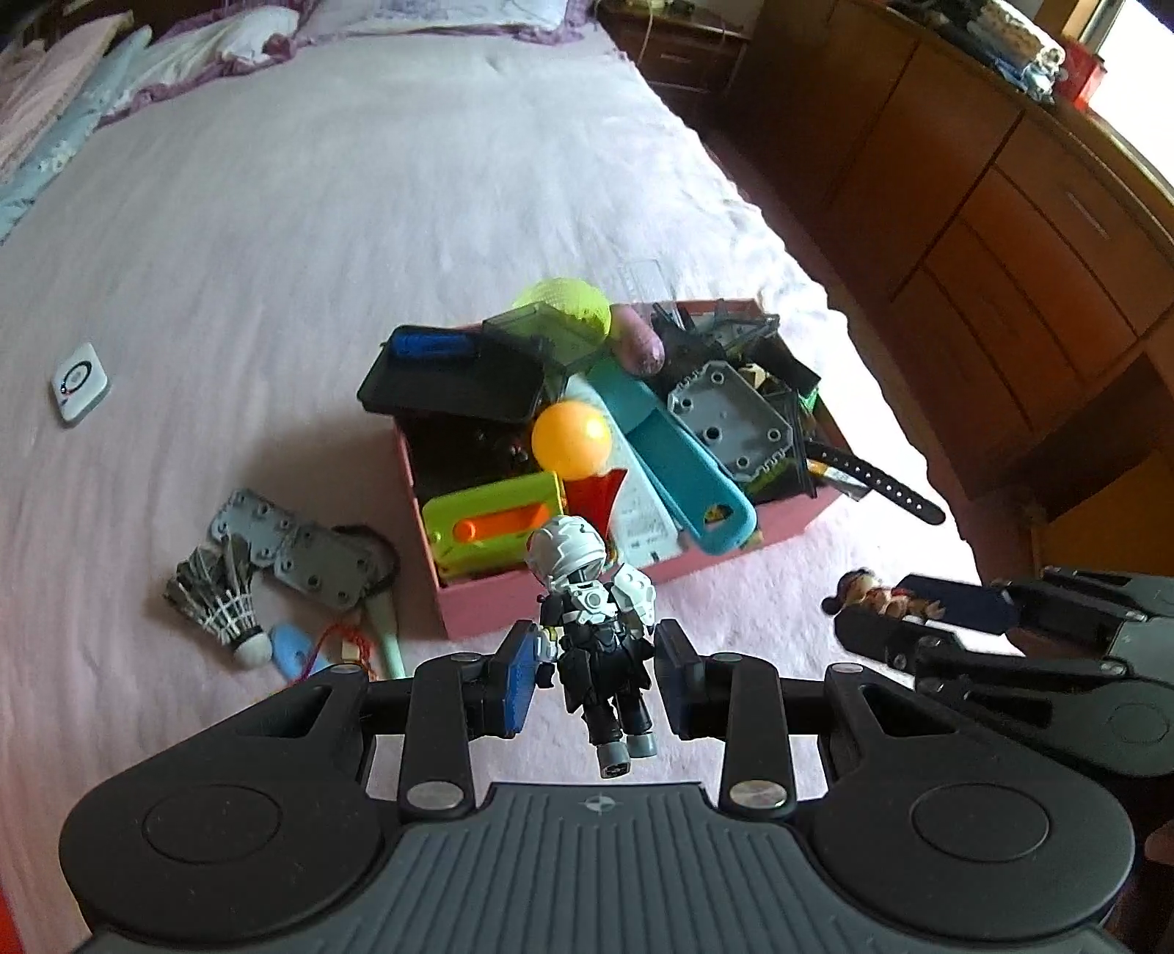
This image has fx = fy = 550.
Any idea how wide the orange ball at (572, 435) is?
roughly 3.9 cm

Find the depth of the pink box at (486, 604).
roughly 27.8 cm

From this vantage point, how far off is the shuttlecock at (210, 591)?
roughly 26.8 cm

Say how far the pink box at (486, 604) is from the orange ball at (572, 435).
roughly 9.8 cm

